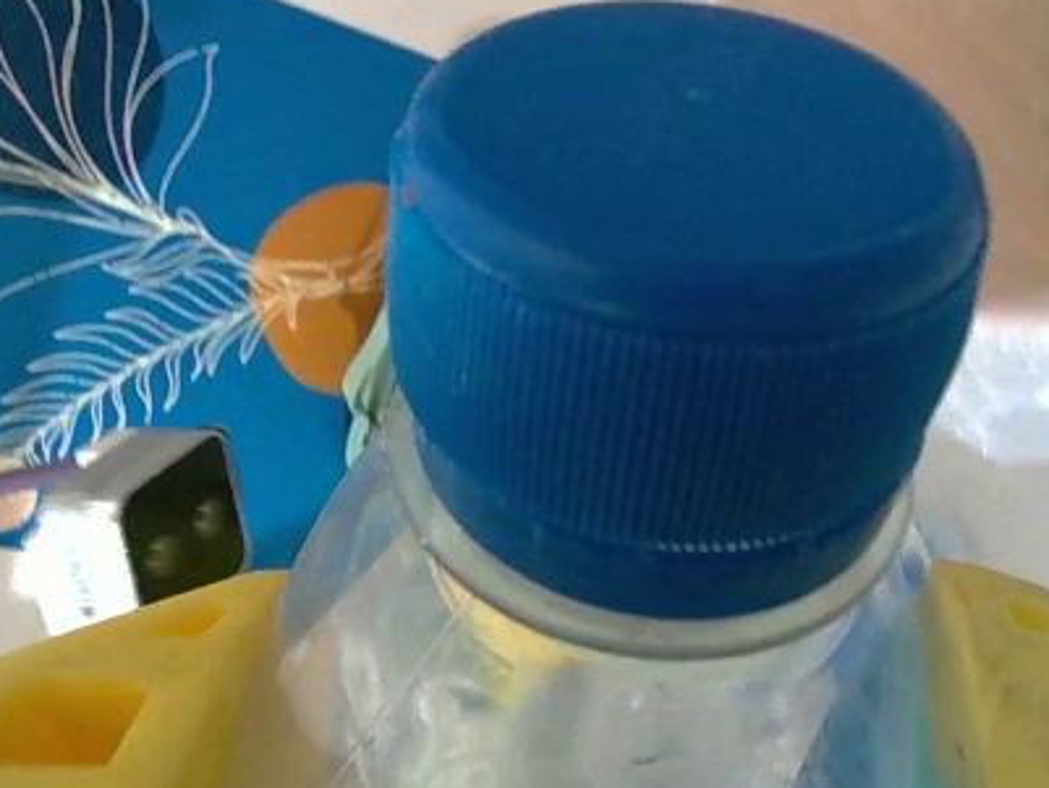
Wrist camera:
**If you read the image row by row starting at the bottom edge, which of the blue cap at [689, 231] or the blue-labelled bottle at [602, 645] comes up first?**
the blue-labelled bottle

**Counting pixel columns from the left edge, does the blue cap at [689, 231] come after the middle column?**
yes

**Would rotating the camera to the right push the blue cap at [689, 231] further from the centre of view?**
no

